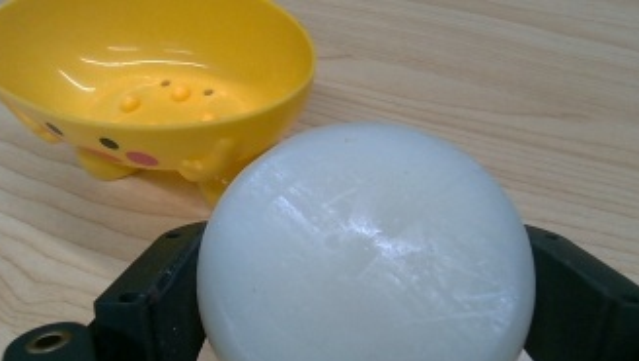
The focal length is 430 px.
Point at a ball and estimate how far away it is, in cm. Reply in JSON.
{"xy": [367, 283], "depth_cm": 7.1}
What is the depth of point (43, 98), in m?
0.16
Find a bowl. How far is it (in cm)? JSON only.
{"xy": [143, 80], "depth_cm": 18.0}
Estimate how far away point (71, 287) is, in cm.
16.0
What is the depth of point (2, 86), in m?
0.13
